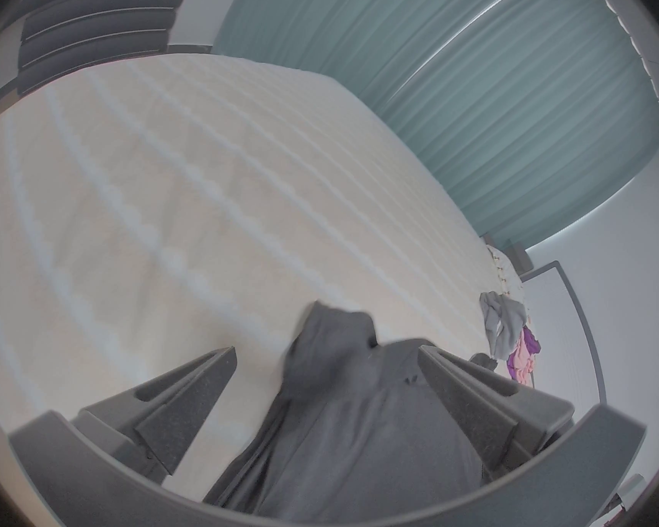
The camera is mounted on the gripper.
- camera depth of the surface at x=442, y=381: 6.9 centimetres
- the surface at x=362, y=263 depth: 26.9 centimetres
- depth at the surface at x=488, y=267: 88.4 centimetres
